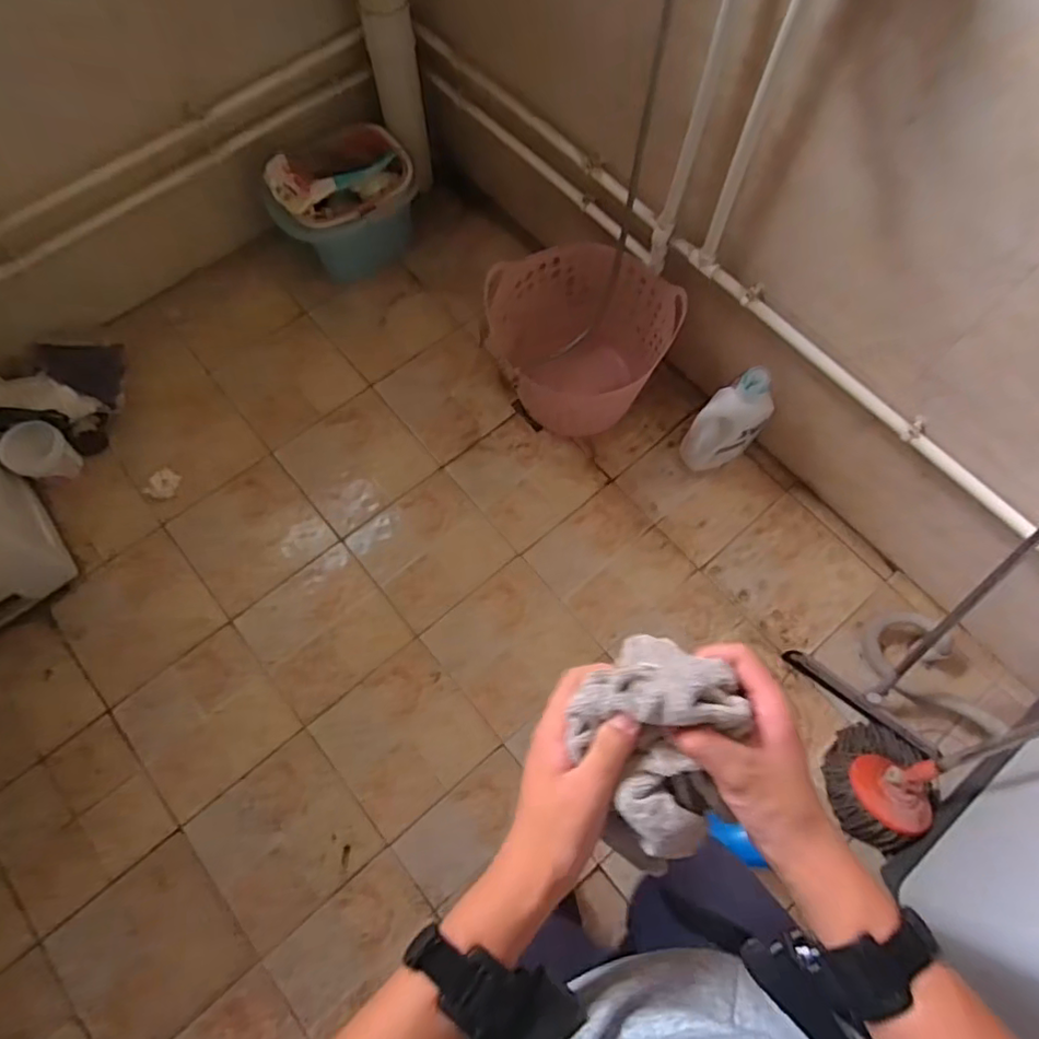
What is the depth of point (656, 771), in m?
0.355
